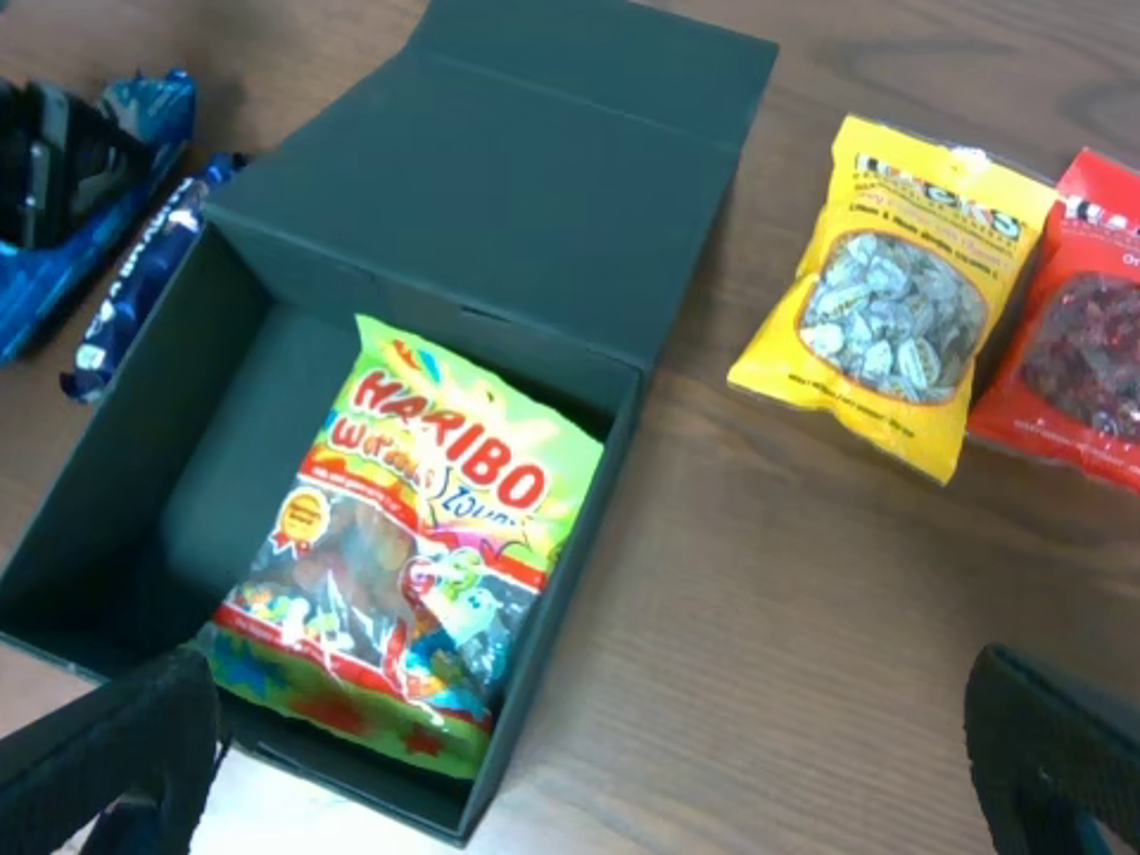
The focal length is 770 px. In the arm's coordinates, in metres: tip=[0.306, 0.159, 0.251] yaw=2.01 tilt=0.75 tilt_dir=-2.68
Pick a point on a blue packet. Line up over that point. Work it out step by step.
Blue packet: at (162, 248)
Spot straight below the gripper: (591, 688)
Offset right in the image ≈ -0.212 m
Offset up in the image ≈ 0.205 m
Image right, in the arm's axes = (cos(yaw), sin(yaw)) = (cos(2.01), sin(2.01)) = (-0.425, 0.905)
Image up, in the arm's axes = (-sin(yaw), cos(yaw)) = (-0.905, -0.425)
Move = offset right × image right + offset up × image up = -0.212 × (-0.425, 0.905) + 0.205 × (-0.905, -0.425) = (-0.095, -0.279) m
New position = tip + move = (0.306, 0.159) + (-0.095, -0.279) = (0.211, -0.120) m
Distance to move = √((-0.095)² + (-0.279)²) = 0.295 m
Lined up already (within 0.02 m)? 0.295 ≥ 0.02, so no
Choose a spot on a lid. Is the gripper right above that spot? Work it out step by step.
Lid: at (509, 174)
Spot straight below the gripper: (591, 688)
Offset right in the image ≈ -0.040 m
Offset up in the image ≈ 0.235 m
Image right, in the arm's axes = (cos(yaw), sin(yaw)) = (cos(2.01), sin(2.01)) = (-0.425, 0.905)
Image up, in the arm's axes = (-sin(yaw), cos(yaw)) = (-0.905, -0.425)
Move = offset right × image right + offset up × image up = -0.040 × (-0.425, 0.905) + 0.235 × (-0.905, -0.425) = (-0.196, -0.136) m
New position = tip + move = (0.306, 0.159) + (-0.196, -0.136) = (0.110, 0.023) m
Distance to move = √((-0.196)² + (-0.136)²) = 0.239 m
Lined up (within 0.02 m)? 0.239 ≥ 0.02, so no
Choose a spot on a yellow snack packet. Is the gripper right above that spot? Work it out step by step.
Yellow snack packet: at (863, 347)
Spot straight below the gripper: (591, 688)
Offset right in the image ≈ 0.126 m
Offset up in the image ≈ 0.151 m
Image right, in the arm's axes = (cos(yaw), sin(yaw)) = (cos(2.01), sin(2.01)) = (-0.425, 0.905)
Image up, in the arm's axes = (-sin(yaw), cos(yaw)) = (-0.905, -0.425)
Move = offset right × image right + offset up × image up = 0.126 × (-0.425, 0.905) + 0.151 × (-0.905, -0.425) = (-0.190, 0.050) m
New position = tip + move = (0.306, 0.159) + (-0.190, 0.050) = (0.116, 0.209) m
Distance to move = √((-0.190)² + 0.050²) = 0.196 m
Lined up (within 0.02 m)? 0.196 ≥ 0.02, so no
